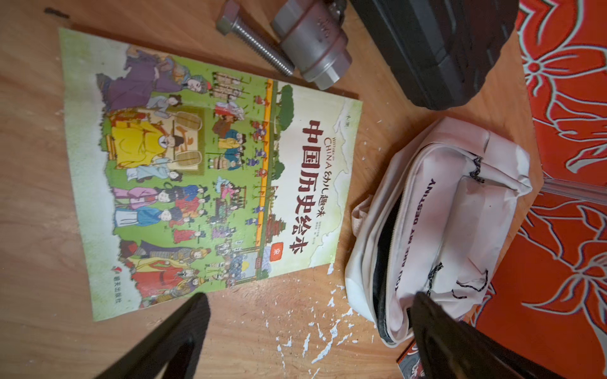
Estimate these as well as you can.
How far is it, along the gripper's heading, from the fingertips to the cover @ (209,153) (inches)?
The cover @ (209,153) is 4.0 inches ahead.
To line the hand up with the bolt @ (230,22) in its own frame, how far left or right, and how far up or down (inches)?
Move the gripper 2.1 inches left and 4.5 inches up.
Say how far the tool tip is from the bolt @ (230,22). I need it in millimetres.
roughly 175 millimetres
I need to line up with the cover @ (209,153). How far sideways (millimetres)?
That's 79 millimetres left.
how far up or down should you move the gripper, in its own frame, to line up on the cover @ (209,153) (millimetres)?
It's 31 millimetres up.
